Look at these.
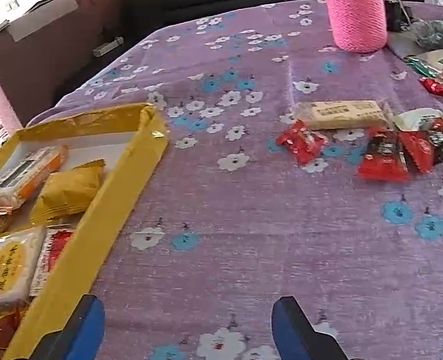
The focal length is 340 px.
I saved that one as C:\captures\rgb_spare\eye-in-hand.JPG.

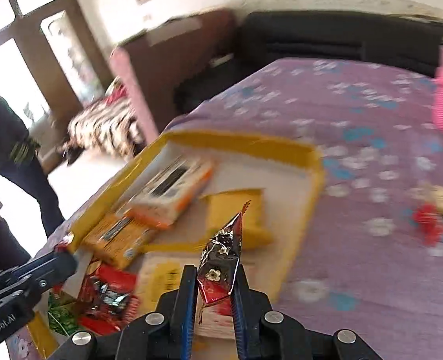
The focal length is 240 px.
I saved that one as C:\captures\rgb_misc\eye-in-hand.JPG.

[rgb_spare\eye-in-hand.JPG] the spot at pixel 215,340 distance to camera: 17 centimetres.
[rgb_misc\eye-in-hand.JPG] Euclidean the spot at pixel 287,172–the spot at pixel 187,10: 211 centimetres.
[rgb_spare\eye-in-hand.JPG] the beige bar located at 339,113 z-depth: 29 centimetres.
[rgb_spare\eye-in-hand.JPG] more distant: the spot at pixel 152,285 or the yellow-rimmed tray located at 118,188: The yellow-rimmed tray located at 118,188.
